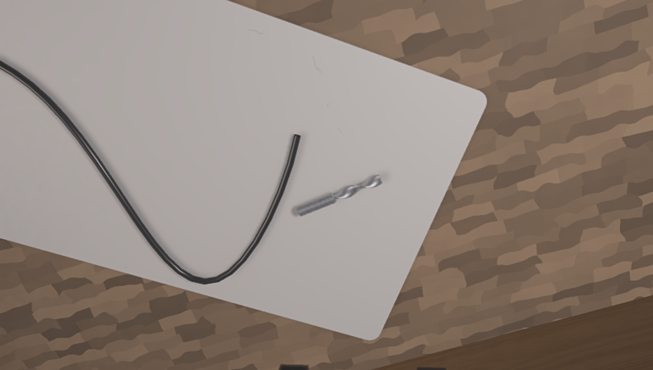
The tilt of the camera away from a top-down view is 21 degrees.
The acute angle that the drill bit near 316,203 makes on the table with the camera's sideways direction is 23 degrees.
